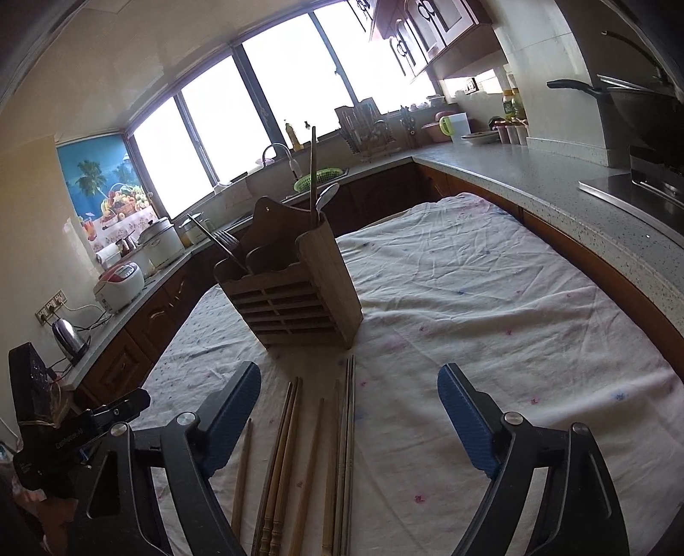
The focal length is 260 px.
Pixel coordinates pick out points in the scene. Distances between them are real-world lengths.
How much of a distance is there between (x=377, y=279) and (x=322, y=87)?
5.890 feet

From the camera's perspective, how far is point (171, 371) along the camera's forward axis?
387 mm

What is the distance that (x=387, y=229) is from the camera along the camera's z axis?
20.17 inches

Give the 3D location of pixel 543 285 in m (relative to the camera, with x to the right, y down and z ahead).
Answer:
(0.216, -0.008, 0.232)

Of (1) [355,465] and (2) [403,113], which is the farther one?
(2) [403,113]

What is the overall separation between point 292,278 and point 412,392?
0.151 m

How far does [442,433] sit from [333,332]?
0.153 m

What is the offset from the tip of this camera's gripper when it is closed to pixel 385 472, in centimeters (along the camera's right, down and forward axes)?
(2.6, 9.2, 2.5)

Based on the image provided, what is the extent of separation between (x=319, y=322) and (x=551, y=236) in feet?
1.140

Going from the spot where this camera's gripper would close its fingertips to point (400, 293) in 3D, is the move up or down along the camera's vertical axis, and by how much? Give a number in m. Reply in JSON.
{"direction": "up", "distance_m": 0.035}

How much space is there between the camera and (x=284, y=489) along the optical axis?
16.1 cm

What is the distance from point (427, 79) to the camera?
1315 millimetres

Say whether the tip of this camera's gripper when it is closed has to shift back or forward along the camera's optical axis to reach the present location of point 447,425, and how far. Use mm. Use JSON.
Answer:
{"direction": "forward", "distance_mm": 37}

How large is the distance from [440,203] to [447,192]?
0.334m

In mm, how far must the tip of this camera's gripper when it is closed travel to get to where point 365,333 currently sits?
164

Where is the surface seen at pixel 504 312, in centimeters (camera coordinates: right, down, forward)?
(15.5, 1.9, 22.7)

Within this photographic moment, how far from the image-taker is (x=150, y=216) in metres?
1.708

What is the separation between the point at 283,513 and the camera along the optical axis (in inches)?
5.69

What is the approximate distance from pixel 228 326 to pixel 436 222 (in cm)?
42.7

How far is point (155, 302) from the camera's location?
1.029 meters

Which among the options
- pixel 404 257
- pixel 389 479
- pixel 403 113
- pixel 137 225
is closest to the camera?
pixel 389 479

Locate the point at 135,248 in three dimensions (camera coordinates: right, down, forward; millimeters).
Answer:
(-1468, -303, 1365)

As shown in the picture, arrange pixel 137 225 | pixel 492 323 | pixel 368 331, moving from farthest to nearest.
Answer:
pixel 137 225 → pixel 368 331 → pixel 492 323

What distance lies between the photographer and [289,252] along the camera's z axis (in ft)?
0.973

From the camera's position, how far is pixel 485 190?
0.482 metres

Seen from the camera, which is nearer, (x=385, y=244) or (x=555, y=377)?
(x=555, y=377)

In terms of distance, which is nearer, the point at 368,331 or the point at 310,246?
the point at 310,246
